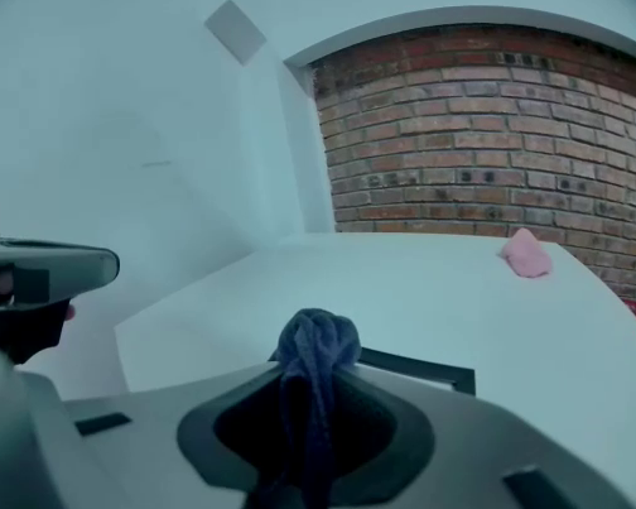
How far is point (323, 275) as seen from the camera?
333 millimetres

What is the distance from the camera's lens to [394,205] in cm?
69.3

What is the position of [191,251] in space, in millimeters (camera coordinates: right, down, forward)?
(-353, -12, 470)

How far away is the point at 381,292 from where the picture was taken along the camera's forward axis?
256 mm

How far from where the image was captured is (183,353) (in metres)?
0.183

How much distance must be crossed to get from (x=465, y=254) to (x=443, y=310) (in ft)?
0.663

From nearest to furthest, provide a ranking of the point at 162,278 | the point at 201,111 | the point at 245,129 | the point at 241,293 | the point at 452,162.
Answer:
the point at 241,293, the point at 162,278, the point at 201,111, the point at 452,162, the point at 245,129

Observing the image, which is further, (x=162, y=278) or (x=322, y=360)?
(x=162, y=278)

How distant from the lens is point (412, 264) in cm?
32.4

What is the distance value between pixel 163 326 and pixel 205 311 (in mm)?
76

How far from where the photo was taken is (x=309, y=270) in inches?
14.29

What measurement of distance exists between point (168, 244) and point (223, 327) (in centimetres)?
34.9

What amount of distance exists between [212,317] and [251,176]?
0.552 metres

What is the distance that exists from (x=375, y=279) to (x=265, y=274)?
0.215 m

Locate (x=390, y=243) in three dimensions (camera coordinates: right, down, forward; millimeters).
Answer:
(175, -29, 448)

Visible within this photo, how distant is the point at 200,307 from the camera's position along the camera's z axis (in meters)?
0.285

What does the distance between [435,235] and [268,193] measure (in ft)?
1.896

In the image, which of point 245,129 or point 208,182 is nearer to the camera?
point 208,182

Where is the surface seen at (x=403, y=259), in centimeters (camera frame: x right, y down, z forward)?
(16.3, 0.8, 34.8)

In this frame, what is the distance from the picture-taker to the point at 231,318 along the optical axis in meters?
0.243

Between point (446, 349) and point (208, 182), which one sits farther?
point (208, 182)

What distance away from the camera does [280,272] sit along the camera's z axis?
0.381m

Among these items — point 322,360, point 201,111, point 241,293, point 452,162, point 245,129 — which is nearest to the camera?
point 322,360
